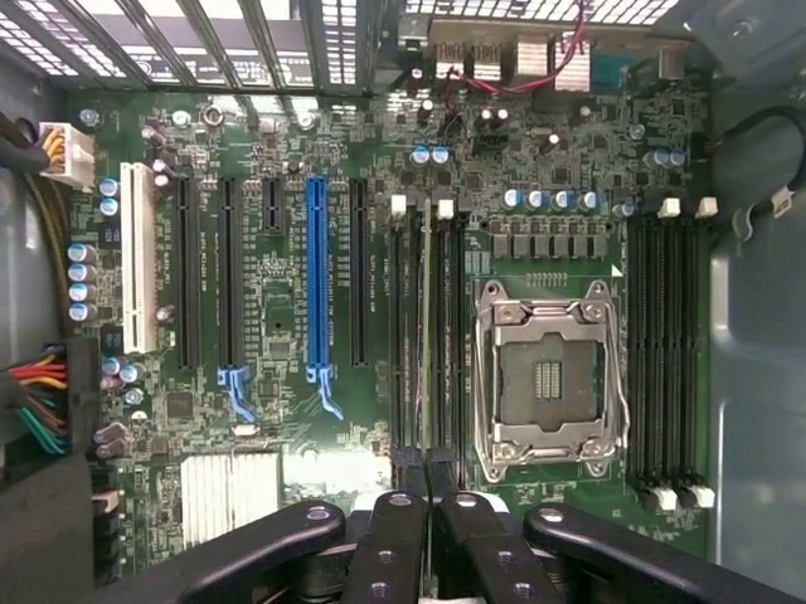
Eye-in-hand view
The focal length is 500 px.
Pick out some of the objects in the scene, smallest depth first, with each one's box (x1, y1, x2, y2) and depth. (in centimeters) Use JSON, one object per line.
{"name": "red cable", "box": [10, 367, 65, 380], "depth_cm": 18.9}
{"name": "colorful wire bundle", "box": [5, 349, 67, 456], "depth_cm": 20.2}
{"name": "colorful wire bundle", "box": [38, 128, 65, 169], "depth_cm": 20.4}
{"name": "white power connector", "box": [39, 122, 96, 193], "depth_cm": 21.7}
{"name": "silver heatsink", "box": [180, 453, 281, 547], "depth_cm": 23.3}
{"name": "black cable", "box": [719, 106, 806, 191], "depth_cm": 23.6}
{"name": "green computer motherboard", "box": [71, 81, 708, 574], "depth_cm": 24.5}

